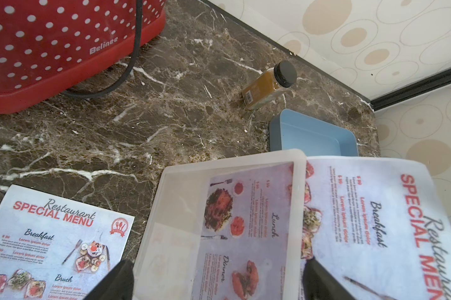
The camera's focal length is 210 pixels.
Reply with right or left: which side of the red polka-dot toaster is the blue-grey tray at <300, 132> on in the image? Right
What displacement of the small bottle at <279, 78>, in camera-frame left/right, up/down and forward/back, would make it coincide with the blue-grey tray at <300, 132>? 9 cm right; 7 cm down; 14 cm forward
Quick one: the small bottle wider than 10 cm? No
The red polka-dot toaster doesn't move, so does the blue-grey tray at <300, 132> have to travel farther from the camera or closer to the camera to get to it? Closer
In the frame, which way do you look from the red polka-dot toaster to find the blue-grey tray at <300, 132>: down or up? Down
